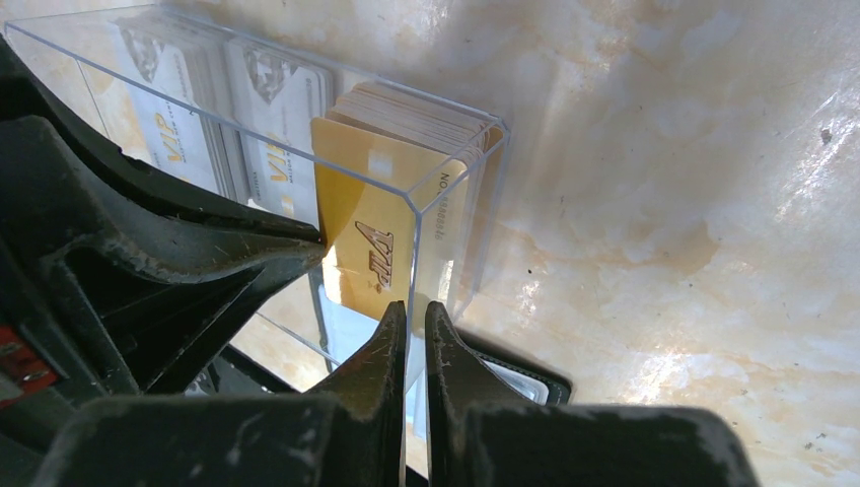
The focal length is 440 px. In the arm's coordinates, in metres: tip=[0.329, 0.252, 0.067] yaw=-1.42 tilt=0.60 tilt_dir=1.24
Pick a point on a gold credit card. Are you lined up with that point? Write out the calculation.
Gold credit card: pixel (365, 215)
Spot straight below the gripper: (445, 278)
Offset right in the image ≈ -0.029 m
Offset up in the image ≈ 0.022 m
Image right, in the arm's axes = (cos(yaw), sin(yaw)) = (cos(-1.42), sin(-1.42)) = (0.150, -0.989)
Image up, in the arm's axes = (-sin(yaw), cos(yaw)) = (0.989, 0.150)
Move = offset right × image right + offset up × image up = -0.029 × (0.150, -0.989) + 0.022 × (0.989, 0.150) = (0.017, 0.032) m
Target = tip + move = (0.329, 0.252) + (0.017, 0.032) = (0.346, 0.284) m
Distance to move = √(0.017² + 0.032²) = 0.036 m
Lined up (within 0.02 m)? 0.036 ≥ 0.02, so no
